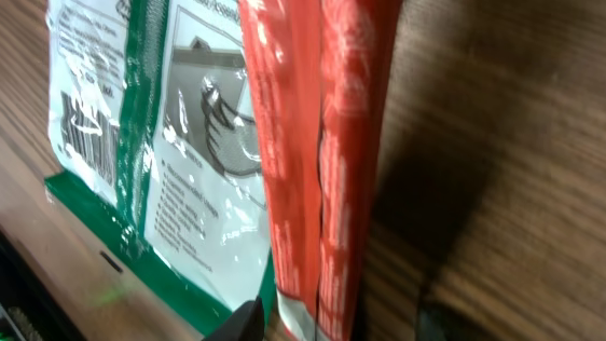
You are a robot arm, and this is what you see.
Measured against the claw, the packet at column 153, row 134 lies left.
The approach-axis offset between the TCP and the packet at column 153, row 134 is 4.7 cm.
